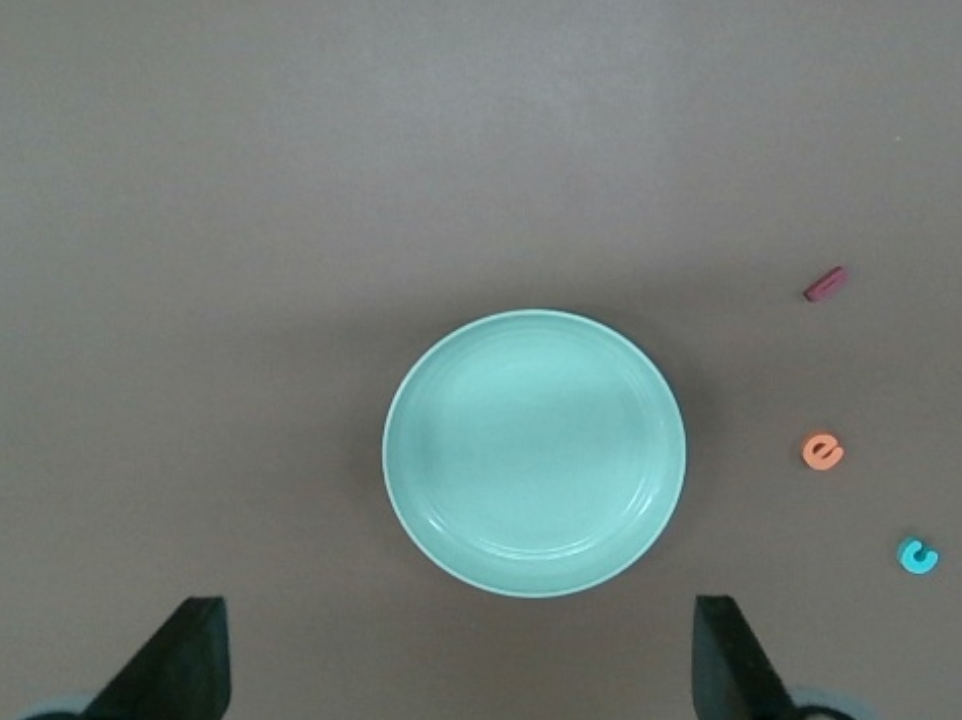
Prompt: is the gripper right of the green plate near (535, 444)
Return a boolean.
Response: false

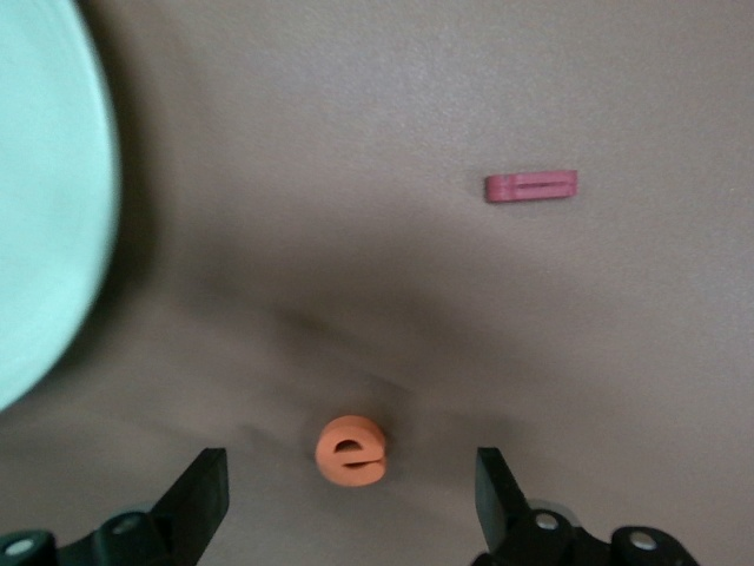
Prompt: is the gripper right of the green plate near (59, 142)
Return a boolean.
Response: true

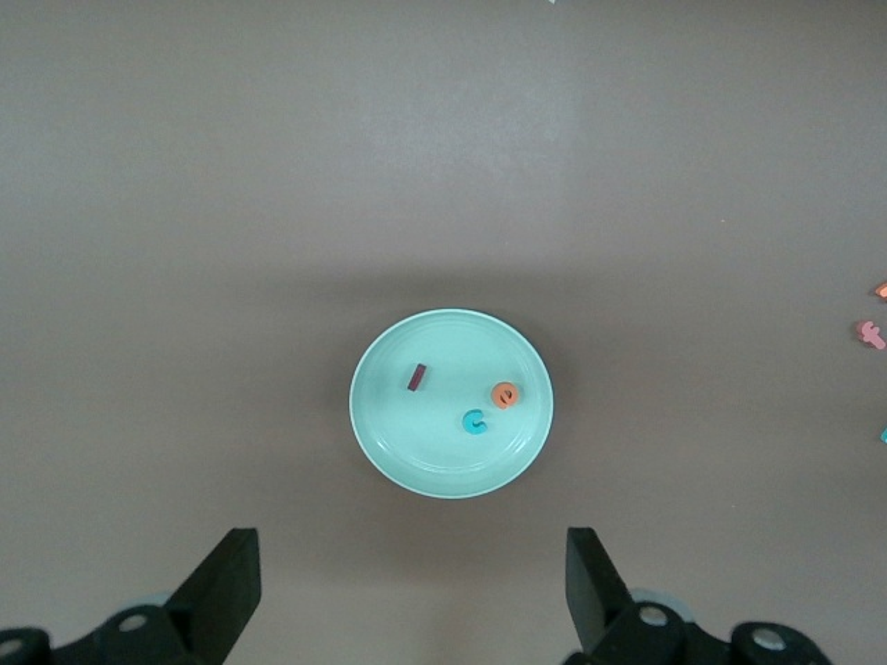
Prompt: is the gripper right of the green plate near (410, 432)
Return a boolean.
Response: true

